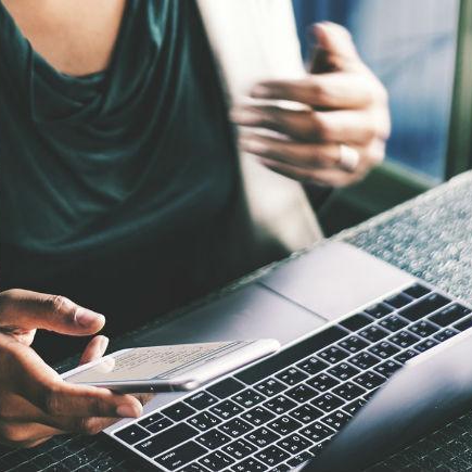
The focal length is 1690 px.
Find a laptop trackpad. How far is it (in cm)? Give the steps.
Position in the image: (234, 320)
Edge pixels: (126, 342), (321, 318)
Span in pixels = √((321 - 126)² + (342 - 318)²) = 196 px
Physical span ≈ 13.8 cm
Distance = focal length × physical span / span in pixels = 1690 × 13.8 / 196 = 119.0 cm
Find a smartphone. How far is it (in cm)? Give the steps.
Position in the image: (168, 366)
Edge pixels: (64, 379), (277, 348)
Span in pixels = √((277 - 64)² + (379 - 348)²) = 215 px
Physical span ≈ 12.6 cm
Distance = focal length × physical span / span in pixels = 1690 × 12.6 / 215 = 99.0 cm
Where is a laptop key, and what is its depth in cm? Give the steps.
Position in the image: (291, 355)
Edge pixels: (239, 379), (343, 329)
Span in pixels = √((343 - 239)² + (379 - 329)²) = 115 px
Physical span ≈ 7.8 cm
Distance = focal length × physical span / span in pixels = 1690 × 7.8 / 115 = 114.6 cm
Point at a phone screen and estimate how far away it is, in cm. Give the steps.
Position in the image: (155, 362)
Edge pixels: (66, 378), (253, 341)
Span in pixels = √((253 - 66)² + (378 - 341)²) = 191 px
Physical span ≈ 11.4 cm
Distance = focal length × physical span / span in pixels = 1690 × 11.4 / 191 = 100.9 cm
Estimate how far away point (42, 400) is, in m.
1.002
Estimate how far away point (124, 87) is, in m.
1.318
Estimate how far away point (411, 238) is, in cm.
129.7
